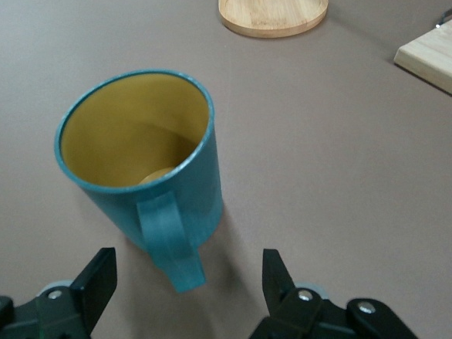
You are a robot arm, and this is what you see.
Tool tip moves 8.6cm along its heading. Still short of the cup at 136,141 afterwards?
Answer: No.
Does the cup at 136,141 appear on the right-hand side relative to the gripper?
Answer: No.
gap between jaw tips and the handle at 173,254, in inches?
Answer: 1.6in from the fingertips.
